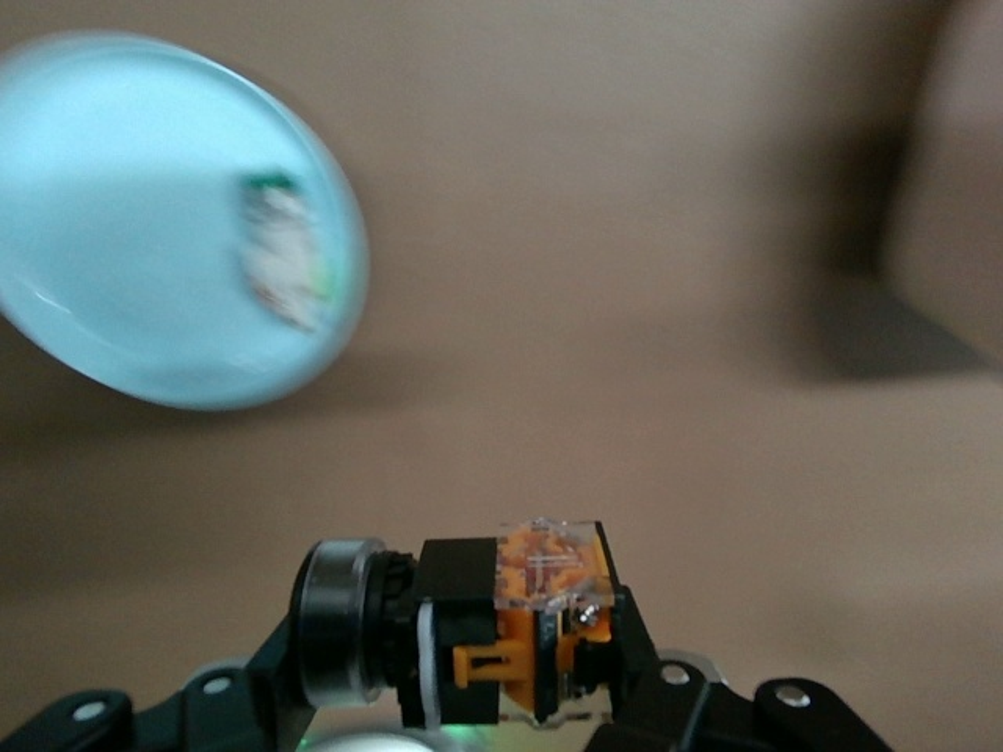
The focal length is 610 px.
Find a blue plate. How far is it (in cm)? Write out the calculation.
Pixel: (133, 141)
Edges: (184, 50), (184, 406)
Size in pixels = 406 − 50 = 356 px
Real size ≈ 18.5 cm
Distance = focal length × real size / size in pixels = 610 × 18.5 / 356 = 31.7 cm
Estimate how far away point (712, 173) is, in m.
0.346
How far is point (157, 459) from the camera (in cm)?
37.8
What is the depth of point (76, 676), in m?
0.448
